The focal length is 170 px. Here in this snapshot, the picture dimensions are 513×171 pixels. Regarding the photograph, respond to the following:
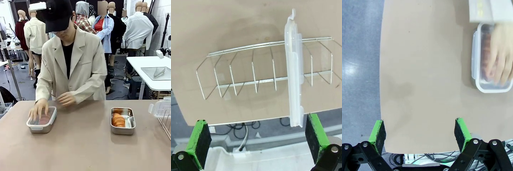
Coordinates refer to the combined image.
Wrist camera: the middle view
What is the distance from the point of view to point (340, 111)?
58.36 inches

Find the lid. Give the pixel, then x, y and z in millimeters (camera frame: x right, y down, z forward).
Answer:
(294,71), at (54, -20, 237)

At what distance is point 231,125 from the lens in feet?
5.247

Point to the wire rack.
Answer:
(253, 80)

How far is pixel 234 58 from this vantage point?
40.2 centimetres

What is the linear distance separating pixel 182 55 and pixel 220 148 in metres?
1.393

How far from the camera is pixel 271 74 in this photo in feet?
1.365

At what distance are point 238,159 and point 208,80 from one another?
1.320m

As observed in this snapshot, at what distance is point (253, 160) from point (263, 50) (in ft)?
4.422

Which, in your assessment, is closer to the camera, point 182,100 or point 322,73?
point 322,73

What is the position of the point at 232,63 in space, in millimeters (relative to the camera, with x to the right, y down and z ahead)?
(-57, -53, 407)

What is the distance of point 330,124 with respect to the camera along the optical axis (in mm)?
1551

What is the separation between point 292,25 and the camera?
241mm

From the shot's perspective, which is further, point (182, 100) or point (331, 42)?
point (182, 100)

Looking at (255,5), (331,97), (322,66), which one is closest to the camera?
(255,5)

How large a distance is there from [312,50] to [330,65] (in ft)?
0.210

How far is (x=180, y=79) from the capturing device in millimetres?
431

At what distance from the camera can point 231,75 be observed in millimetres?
419

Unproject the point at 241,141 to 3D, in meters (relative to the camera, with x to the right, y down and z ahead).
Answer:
(-0.151, 0.559, 1.657)
